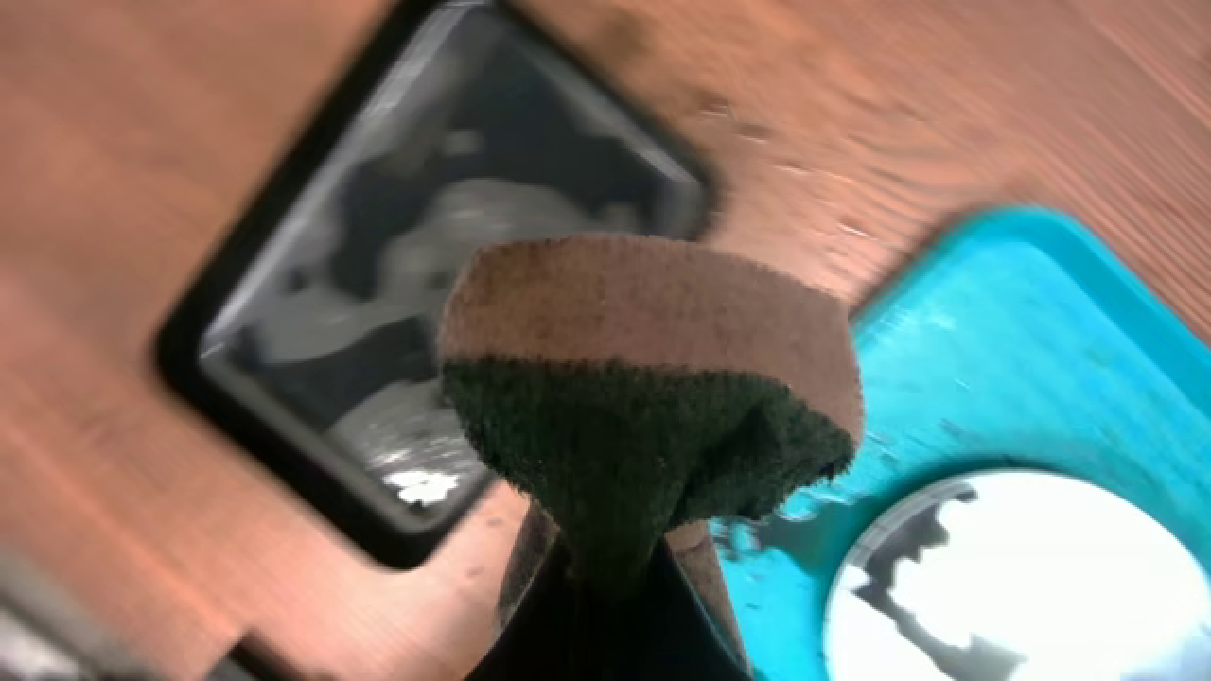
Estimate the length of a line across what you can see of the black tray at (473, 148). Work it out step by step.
Physical span ≈ 28.9 cm
Opposite edges: (262, 461), (587, 72)
Apparent span = √((587 − 262)² + (461 − 72)²) = 507 px
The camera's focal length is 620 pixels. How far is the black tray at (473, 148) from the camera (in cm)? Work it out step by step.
Distance from the camera = focal length × physical span / apparent span = 620 × 28.9 / 507 = 35.3 cm
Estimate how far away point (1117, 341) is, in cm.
31.6
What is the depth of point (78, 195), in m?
0.352
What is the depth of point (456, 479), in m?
0.352
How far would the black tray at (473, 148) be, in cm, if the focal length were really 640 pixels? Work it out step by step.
Distance from the camera = focal length × physical span / apparent span = 640 × 28.9 / 507 = 36.5 cm
